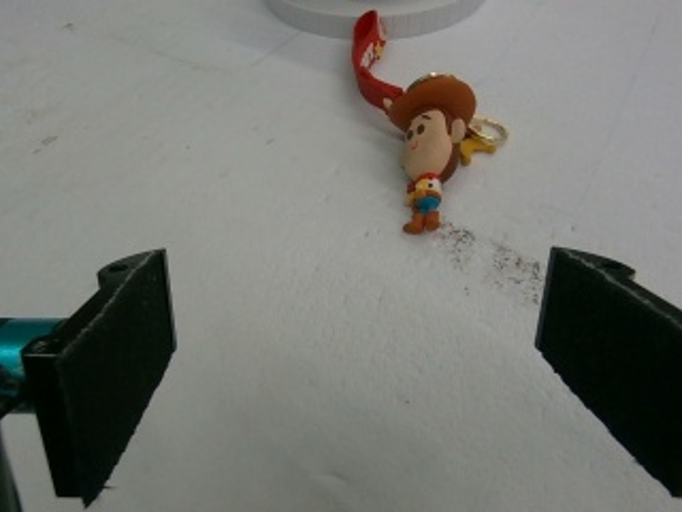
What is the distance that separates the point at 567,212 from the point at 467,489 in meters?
0.128

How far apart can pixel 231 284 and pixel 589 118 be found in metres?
0.203

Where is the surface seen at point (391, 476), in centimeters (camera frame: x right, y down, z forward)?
(1.5, 6.7, 14.2)

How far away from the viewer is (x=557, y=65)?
0.282m

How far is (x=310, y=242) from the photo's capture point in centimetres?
20.0

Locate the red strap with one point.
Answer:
(369,54)

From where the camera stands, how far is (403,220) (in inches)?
8.14

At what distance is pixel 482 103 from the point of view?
260 mm

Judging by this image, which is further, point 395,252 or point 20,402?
point 395,252

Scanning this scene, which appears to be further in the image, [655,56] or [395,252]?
[655,56]

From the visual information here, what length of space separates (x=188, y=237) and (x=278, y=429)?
0.312 ft

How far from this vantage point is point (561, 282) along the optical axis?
0.097 metres

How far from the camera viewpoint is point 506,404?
156 millimetres

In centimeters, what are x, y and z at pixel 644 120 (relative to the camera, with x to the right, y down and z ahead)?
(15.5, -6.9, 24.8)

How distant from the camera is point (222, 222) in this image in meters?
0.206

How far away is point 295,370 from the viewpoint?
0.163 meters

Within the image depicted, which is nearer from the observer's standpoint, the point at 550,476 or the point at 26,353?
the point at 26,353

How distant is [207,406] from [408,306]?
8.2 centimetres

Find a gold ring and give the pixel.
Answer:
[489, 133]
